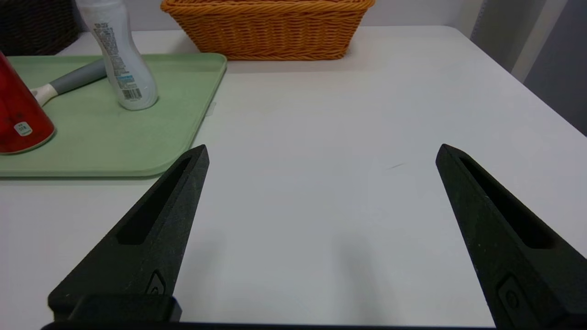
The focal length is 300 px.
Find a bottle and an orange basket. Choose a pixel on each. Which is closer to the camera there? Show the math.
Bottle: pixel (121, 55), depth ≈ 31.3 cm
Orange basket: pixel (268, 30), depth ≈ 41.5 cm
Compare the depths: 31.3 < 41.5
Closer: bottle
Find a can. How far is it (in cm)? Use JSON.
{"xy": [19, 119], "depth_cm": 28.1}
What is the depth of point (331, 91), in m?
0.381
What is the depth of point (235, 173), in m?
0.271
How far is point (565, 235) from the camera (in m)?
0.211
